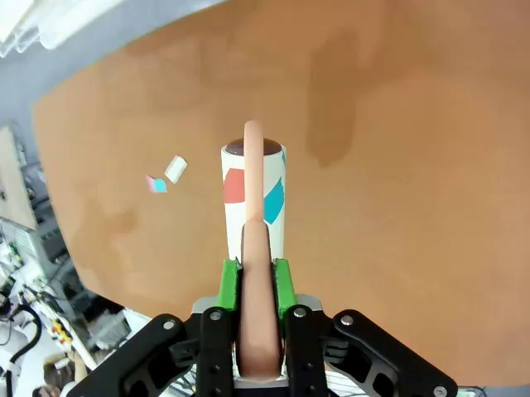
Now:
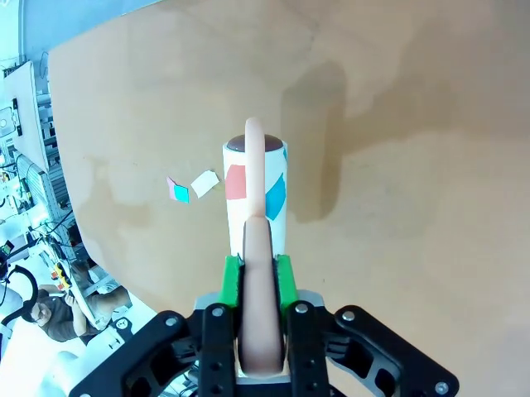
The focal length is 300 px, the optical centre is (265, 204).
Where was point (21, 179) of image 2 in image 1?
[8, 244]
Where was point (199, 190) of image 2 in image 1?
[173, 177]
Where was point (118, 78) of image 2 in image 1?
[98, 109]
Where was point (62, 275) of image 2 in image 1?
[62, 329]
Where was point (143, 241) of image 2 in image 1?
[134, 245]
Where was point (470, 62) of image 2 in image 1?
[327, 25]
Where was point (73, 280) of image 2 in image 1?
[73, 333]
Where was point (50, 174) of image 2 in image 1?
[39, 230]
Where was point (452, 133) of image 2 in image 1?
[328, 73]
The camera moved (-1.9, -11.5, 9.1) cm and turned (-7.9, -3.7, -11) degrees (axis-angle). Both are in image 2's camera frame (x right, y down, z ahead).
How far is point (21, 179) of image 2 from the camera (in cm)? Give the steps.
In image 1: (8, 244)
Lens distortion: too large to triangulate
Depth by eye ≈ 171.2 cm
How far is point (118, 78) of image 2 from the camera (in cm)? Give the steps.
In image 1: (98, 109)
Lens distortion: too large to triangulate
Depth by eye ≈ 39.4 cm
